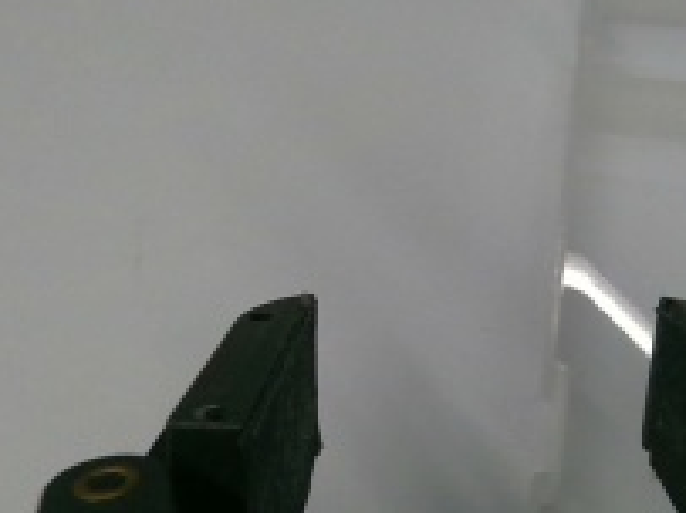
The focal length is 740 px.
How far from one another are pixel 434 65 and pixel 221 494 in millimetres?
159

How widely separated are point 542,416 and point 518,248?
42 mm

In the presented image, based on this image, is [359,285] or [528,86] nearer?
[359,285]

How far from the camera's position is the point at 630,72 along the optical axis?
0.20 m

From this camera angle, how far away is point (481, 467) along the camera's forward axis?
0.15 metres

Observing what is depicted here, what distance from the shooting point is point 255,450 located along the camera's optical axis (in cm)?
7.1

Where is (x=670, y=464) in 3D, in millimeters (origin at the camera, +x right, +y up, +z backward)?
(44, -28, -93)

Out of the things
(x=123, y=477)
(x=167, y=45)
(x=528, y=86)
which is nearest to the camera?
(x=123, y=477)

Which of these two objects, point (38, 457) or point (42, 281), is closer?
point (38, 457)

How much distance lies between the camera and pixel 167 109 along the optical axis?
209 millimetres

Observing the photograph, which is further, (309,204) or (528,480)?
(309,204)

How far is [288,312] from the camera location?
9.8 cm

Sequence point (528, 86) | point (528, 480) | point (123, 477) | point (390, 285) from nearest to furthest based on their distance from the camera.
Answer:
1. point (123, 477)
2. point (528, 480)
3. point (390, 285)
4. point (528, 86)

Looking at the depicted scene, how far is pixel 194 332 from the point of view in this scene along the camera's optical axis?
0.17 m

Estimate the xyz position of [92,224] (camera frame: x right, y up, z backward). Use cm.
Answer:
(-6.3, 0.8, -19.3)

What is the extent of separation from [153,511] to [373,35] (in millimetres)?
174

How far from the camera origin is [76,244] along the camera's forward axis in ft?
0.62

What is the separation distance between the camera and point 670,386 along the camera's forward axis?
0.312 feet

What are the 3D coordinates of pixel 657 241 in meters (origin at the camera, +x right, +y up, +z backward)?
(0.075, 0.004, -0.168)

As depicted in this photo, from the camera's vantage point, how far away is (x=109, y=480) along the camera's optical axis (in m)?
0.07

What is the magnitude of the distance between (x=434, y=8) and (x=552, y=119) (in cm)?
5.3

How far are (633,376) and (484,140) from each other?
0.236 feet

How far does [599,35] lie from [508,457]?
0.12m
